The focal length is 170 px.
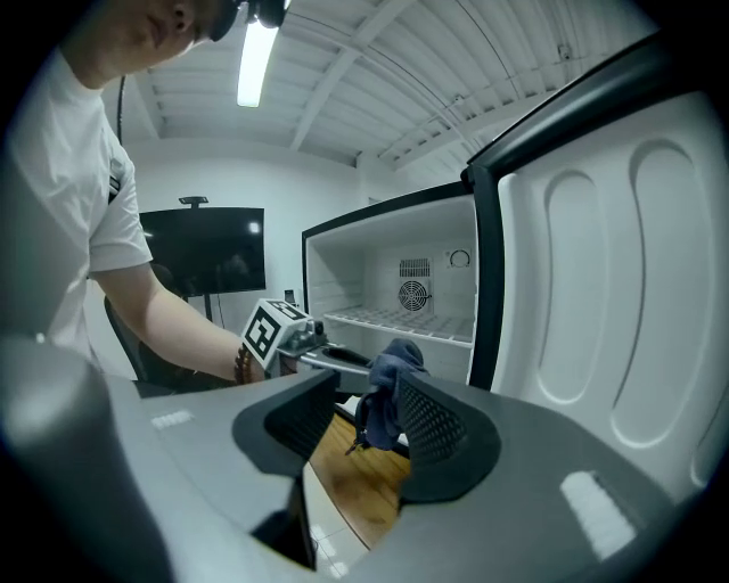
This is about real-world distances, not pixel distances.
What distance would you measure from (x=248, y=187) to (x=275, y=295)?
123.5 centimetres

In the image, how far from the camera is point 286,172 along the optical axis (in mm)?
1713

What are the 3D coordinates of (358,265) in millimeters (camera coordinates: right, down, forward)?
(-33, -70, 542)

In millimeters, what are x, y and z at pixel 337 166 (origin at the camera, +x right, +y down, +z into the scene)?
(-431, -1695, 2099)

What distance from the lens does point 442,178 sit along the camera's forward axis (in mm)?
2797

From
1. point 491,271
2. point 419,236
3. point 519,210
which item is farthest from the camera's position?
point 419,236

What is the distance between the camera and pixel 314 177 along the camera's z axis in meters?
1.921

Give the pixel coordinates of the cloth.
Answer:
[387, 382]

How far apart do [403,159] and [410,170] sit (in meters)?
0.408

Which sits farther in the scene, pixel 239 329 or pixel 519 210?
pixel 239 329

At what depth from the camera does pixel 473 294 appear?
1.170 feet

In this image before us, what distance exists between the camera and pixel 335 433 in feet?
1.060

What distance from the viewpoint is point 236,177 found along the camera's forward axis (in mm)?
1398

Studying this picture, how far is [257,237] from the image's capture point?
1299 mm

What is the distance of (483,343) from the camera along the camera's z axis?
135mm

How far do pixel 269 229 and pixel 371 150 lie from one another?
184.7 centimetres

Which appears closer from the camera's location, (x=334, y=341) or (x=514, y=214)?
(x=514, y=214)

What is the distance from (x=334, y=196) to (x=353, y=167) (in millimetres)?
642
